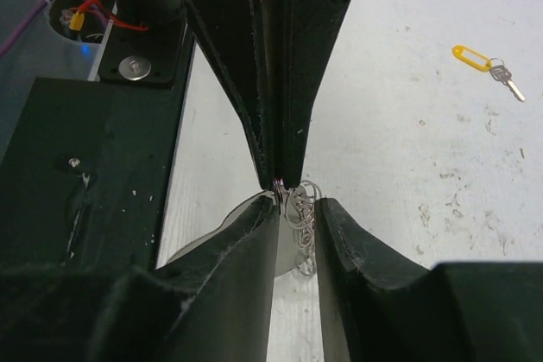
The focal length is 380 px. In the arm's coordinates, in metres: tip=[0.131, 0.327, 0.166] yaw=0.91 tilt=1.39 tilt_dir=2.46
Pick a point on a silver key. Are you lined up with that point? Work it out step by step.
Silver key: pixel (500, 72)
Where the gripper would land if lowered straight down: (269, 287)
Gap right in the image ≈ 0.262 m
Gap up in the image ≈ 0.251 m
Image right, in the arm's axes = (cos(yaw), sin(yaw)) = (cos(0.91), sin(0.91)) = (0.614, 0.790)
Image up, in the arm's axes = (-sin(yaw), cos(yaw)) = (-0.790, 0.614)
Move = gap right * image right + gap up * image up = 0.262 * (0.614, 0.790) + 0.251 * (-0.790, 0.614) = (-0.037, 0.361) m
Target = tip + move = (0.131, 0.327) + (-0.037, 0.361) = (0.094, 0.688) m
Length of the move = sqrt((-0.037)^2 + 0.361^2) = 0.363 m
Lined up (within 0.02 m)? 0.363 >= 0.02, so no
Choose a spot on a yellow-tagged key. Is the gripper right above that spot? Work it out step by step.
Yellow-tagged key: pixel (476, 60)
Where the gripper would land if lowered straight down: (269, 287)
Gap right in the image ≈ 0.236 m
Gap up in the image ≈ 0.265 m
Image right, in the arm's axes = (cos(yaw), sin(yaw)) = (cos(0.91), sin(0.91)) = (0.614, 0.790)
Image up, in the arm's axes = (-sin(yaw), cos(yaw)) = (-0.790, 0.614)
Move = gap right * image right + gap up * image up = 0.236 * (0.614, 0.790) + 0.265 * (-0.790, 0.614) = (-0.064, 0.349) m
Target = tip + move = (0.131, 0.327) + (-0.064, 0.349) = (0.067, 0.676) m
Length of the move = sqrt((-0.064)^2 + 0.349^2) = 0.355 m
Lined up (within 0.02 m)? 0.355 >= 0.02, so no
